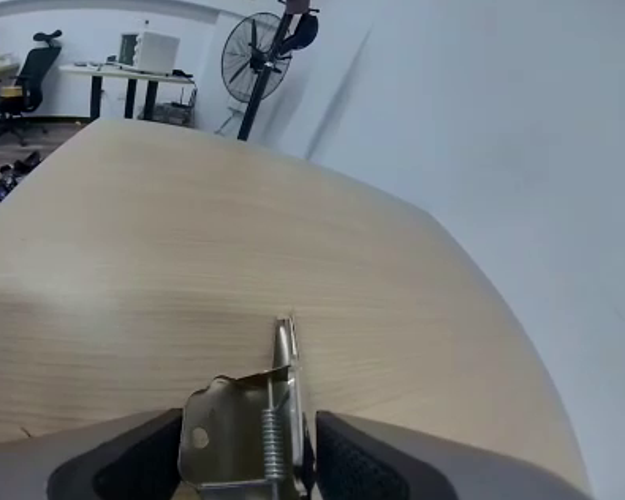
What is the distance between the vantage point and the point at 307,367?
15.3 centimetres

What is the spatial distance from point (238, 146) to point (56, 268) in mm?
420

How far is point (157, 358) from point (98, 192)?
0.191 metres

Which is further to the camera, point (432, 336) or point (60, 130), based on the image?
point (60, 130)

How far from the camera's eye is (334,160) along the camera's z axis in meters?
1.449

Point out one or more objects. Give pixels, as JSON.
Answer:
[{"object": "small silver metal spring clip", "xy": [239, 458]}]

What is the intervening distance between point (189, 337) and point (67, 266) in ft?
0.342

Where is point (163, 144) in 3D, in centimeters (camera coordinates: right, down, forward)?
(-22.4, -17.9, 32.6)

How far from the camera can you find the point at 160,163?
0.273m

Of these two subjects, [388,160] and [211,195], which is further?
[388,160]

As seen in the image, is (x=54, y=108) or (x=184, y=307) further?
(x=54, y=108)

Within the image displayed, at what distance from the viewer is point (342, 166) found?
1.386 meters

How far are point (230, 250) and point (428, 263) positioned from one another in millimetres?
379

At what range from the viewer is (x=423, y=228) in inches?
25.29

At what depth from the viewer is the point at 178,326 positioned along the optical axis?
125mm

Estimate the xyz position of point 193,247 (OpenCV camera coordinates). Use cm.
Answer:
(-9.8, -0.4, 18.5)

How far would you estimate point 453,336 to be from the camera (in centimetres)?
29.8

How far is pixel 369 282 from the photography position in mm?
283
